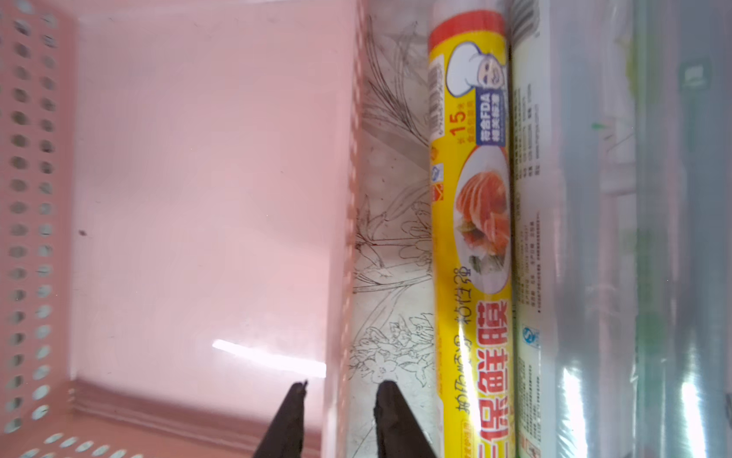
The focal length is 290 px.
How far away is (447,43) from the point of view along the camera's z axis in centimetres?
15.7

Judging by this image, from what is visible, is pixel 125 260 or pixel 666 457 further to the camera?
pixel 125 260

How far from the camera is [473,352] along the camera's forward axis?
0.152 metres

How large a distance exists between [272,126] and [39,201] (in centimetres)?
17.3

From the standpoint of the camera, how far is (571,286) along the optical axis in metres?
0.142

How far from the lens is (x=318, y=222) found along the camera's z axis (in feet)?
0.650

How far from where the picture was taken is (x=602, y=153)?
0.451 feet

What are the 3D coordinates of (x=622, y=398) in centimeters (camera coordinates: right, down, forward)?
(11.4, 7.1, 14.0)

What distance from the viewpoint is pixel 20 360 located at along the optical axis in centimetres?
18.1

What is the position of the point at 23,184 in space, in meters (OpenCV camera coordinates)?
(-0.234, -0.029, 0.179)

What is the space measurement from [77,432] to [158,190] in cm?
17.8

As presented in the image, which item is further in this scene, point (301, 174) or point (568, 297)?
point (301, 174)

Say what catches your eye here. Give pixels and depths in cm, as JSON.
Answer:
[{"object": "pink basket", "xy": [204, 158], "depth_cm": 20.9}, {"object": "parallel yellow-labelled plastic wrap roll", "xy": [469, 248], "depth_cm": 15.2}]

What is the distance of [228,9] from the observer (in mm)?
208

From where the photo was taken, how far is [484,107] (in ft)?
0.497

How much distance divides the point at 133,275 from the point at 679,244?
331mm

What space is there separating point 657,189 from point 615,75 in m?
0.051

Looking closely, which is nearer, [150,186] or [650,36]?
[650,36]
